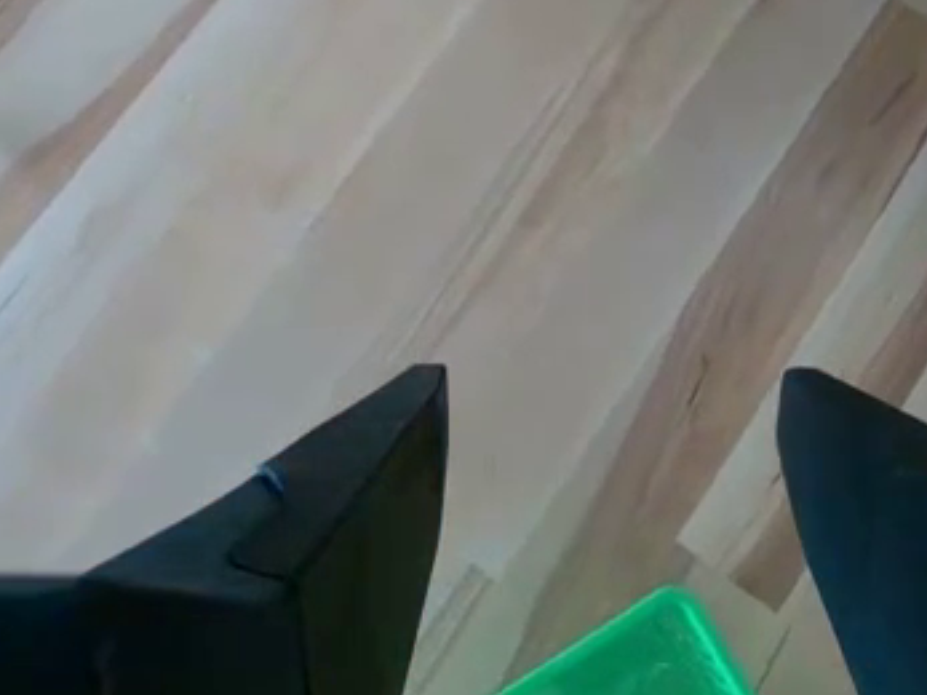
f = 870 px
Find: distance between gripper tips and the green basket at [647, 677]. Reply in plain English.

The distance from the fingertips to the green basket is 9.2 in.

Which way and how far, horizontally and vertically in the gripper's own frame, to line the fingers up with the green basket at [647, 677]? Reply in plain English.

Aligning the claw with the green basket at [647, 677] in the end effector's frame takes 0.9 in right and 7.3 in down.

